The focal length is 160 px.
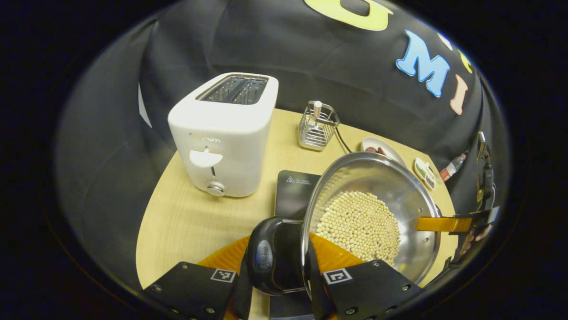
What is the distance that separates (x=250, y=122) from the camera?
0.498ft

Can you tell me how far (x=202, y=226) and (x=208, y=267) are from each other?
175mm

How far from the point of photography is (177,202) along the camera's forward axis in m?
0.220

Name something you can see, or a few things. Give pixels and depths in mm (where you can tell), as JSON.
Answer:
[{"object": "shiny steel pot", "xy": [372, 212], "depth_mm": 215}, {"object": "black glass induction cooktop", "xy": [294, 193]}]

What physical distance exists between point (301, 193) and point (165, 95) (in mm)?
625

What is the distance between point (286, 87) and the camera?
471 mm

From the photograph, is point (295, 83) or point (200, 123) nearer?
point (200, 123)

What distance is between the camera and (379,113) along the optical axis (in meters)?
0.534

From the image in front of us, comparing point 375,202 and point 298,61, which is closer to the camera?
point 375,202

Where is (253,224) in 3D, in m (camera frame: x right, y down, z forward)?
(-0.052, 0.124, 0.232)

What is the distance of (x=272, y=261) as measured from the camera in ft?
0.282

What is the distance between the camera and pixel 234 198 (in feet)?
0.848

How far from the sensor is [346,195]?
225mm

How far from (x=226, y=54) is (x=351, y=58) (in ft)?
1.345

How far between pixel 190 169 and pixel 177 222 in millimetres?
120

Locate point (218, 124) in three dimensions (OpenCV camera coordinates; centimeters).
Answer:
(-6.6, -4.1, 13.8)

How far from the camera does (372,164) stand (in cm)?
21.0

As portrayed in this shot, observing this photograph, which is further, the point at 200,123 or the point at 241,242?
the point at 200,123
